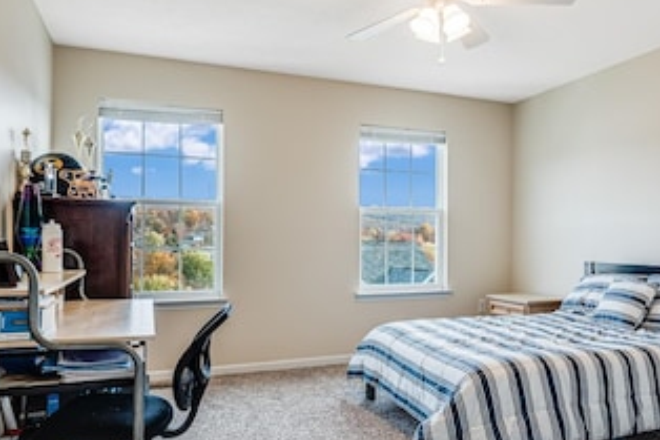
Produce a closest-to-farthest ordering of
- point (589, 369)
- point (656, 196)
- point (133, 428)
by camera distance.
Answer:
1. point (133, 428)
2. point (589, 369)
3. point (656, 196)

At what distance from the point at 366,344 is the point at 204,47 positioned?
246 centimetres

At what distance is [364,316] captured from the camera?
5151 mm

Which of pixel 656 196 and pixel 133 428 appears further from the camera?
pixel 656 196

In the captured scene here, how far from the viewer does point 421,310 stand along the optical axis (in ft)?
17.6

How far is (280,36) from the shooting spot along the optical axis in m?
4.09

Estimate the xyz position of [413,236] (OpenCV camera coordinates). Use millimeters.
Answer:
(817, 168, 5458)

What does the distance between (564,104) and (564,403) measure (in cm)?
326

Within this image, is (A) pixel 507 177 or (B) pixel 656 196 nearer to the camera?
(B) pixel 656 196

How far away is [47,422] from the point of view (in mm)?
2131

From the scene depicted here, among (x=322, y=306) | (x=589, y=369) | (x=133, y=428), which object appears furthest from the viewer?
(x=322, y=306)

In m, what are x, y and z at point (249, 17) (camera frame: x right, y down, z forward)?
(-0.49, -1.28, 3.77)

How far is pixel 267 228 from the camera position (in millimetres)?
4887

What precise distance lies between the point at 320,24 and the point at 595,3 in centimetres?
171

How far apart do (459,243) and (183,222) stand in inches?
102

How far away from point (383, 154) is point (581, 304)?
2.20m

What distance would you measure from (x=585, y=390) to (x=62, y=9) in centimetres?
378

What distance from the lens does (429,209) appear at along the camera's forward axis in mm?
5527

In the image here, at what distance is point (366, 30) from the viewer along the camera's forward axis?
320 cm

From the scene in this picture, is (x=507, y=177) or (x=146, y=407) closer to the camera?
(x=146, y=407)

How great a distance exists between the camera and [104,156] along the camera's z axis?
4.60 m

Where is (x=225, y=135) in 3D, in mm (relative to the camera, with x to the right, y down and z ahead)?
(-819, -674, 4797)

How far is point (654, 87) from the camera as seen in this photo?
4.19 metres
